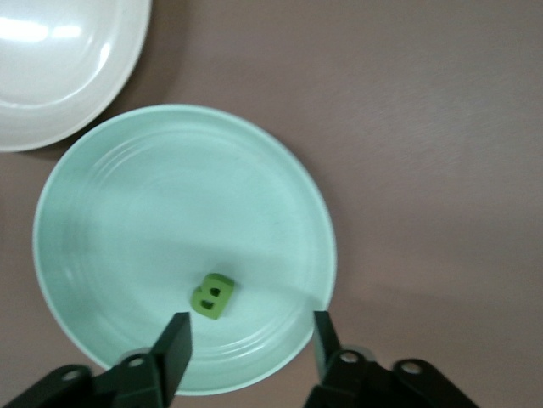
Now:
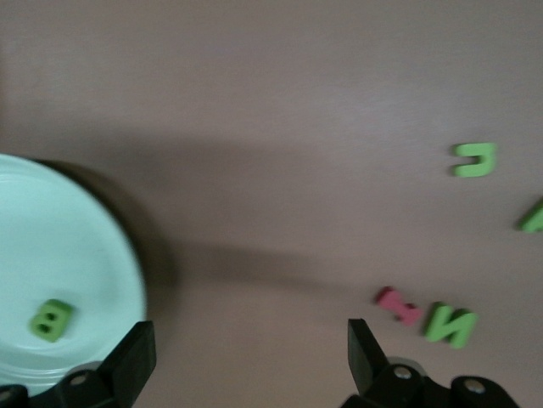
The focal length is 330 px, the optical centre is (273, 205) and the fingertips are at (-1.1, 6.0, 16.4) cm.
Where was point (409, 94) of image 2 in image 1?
out of view
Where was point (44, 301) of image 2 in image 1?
[206, 275]
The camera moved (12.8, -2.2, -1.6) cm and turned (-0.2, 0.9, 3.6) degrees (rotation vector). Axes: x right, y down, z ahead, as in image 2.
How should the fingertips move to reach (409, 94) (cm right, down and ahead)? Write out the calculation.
Same point in image 1: out of view, so can't triangulate
Depth by eye ≈ 22.5 cm
Right of the camera = (x - centre x) · depth / focal length = (409 - 273) · 22.5 / 330 = 9.3 cm
Down from the camera = (y - centre y) · depth / focal length = (94 - 205) · 22.5 / 330 = -7.6 cm
Offset = (right, down, depth) - fingertips = (9.3, -7.6, 22.5) - (-1.1, 6.0, 16.4) = (10.4, -13.6, 6.1) cm
If I closed now, would that point be between the fingertips? no
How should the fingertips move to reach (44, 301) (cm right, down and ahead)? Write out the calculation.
Same point in image 1: (206, 275)
Lens distortion: small
Without the rotation = (206, 275) rotated by (0.2, -0.9, -3.6) degrees = (205, 278)
Disparity in x = 205 - 44 = 161 px
Pixels from centre = 205 - 273 = -68 px
Depth = (focal length · move right - pixels from centre · move ahead) / disparity = (330 · 12.8 - (-68) · (-1.6)) / 161 = (4224 - 108.8) / 161 = 4115.2 / 161 = 25.6 cm
Right of the camera ≈ -18.0 cm
Down from the camera ≈ 7.5 cm
Offset = (right, down, depth) - fingertips = (-18.0, 7.5, 25.6) - (-1.1, 6.0, 16.4) = (-16.9, 1.5, 9.2) cm
If I closed now, would that point be between the fingertips? no
